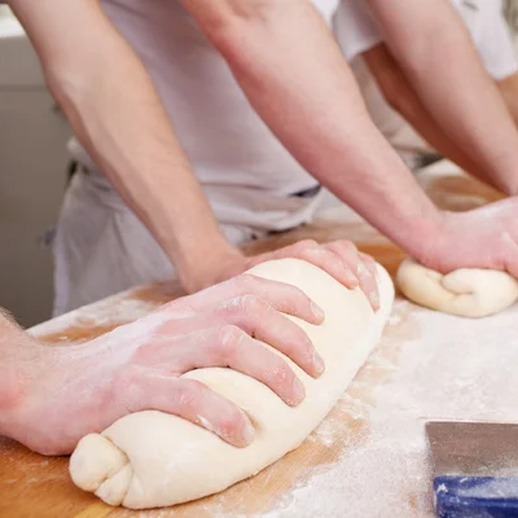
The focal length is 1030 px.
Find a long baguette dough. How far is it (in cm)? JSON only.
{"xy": [280, 427], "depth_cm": 59.1}
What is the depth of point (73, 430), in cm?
57.1
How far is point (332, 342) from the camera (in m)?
0.667
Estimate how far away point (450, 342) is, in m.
0.767
